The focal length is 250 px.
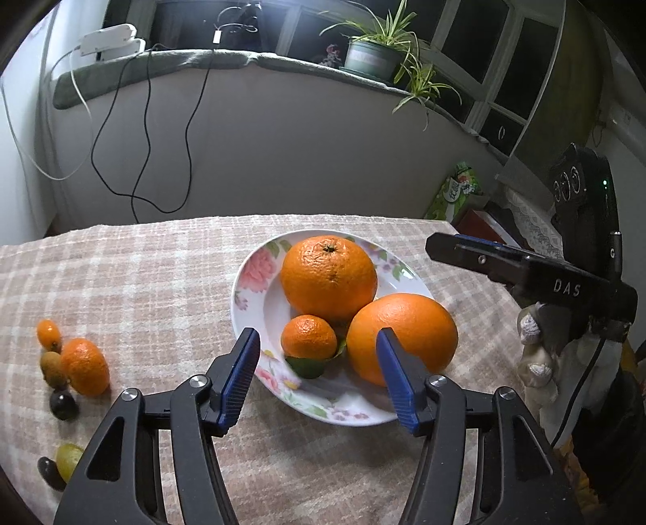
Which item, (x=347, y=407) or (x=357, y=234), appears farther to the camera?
(x=357, y=234)

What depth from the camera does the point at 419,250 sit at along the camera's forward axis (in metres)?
0.335

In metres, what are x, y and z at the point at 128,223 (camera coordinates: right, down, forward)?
(-0.439, -0.105, 0.447)

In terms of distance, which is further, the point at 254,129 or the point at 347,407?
the point at 254,129

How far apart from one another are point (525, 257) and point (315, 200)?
23.53 inches

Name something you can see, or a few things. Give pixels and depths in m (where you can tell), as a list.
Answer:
- small tangerine [309,337]: 0.148 m
- kumquat [49,334]
- kiwi berry [53,370]
- floral white plate [252,299]: 0.174 m
- checked cloth [162,283]: 0.188 m

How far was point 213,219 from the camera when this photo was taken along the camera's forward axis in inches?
10.41

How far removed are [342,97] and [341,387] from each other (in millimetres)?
553

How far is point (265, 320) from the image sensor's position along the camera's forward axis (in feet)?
0.566

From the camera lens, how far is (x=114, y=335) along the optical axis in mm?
140

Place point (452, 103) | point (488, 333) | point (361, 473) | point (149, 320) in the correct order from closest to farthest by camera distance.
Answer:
point (361, 473), point (149, 320), point (488, 333), point (452, 103)

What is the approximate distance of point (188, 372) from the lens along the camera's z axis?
0.147m

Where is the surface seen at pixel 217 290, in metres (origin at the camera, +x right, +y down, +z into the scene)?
(-0.087, 0.019, 0.202)

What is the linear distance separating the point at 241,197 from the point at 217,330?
0.455 m

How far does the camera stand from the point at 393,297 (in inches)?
6.05

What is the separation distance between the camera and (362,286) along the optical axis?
0.171 meters

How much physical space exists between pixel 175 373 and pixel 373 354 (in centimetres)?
13.4

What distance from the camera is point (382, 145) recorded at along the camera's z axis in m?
0.593
